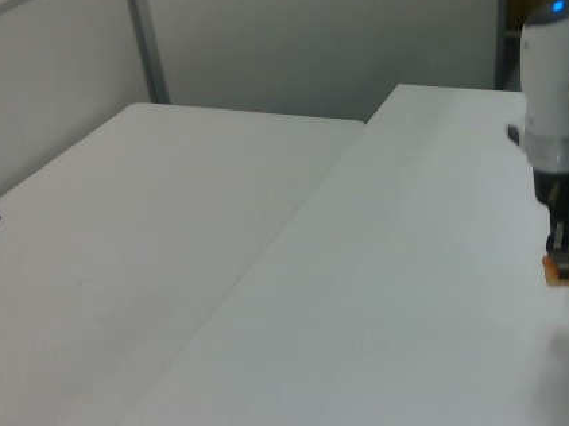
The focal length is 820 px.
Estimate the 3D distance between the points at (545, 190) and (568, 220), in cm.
4.7
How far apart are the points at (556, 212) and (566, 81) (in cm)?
17.3
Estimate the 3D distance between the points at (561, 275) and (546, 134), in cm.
22.3
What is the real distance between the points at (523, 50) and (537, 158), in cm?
13.0
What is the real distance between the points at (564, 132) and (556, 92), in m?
0.052
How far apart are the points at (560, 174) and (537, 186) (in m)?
0.031
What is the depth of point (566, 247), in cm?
100.3
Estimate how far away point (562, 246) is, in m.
1.005
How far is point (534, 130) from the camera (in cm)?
95.1
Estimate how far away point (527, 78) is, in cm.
91.2
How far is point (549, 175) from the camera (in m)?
0.980
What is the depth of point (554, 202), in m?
0.999
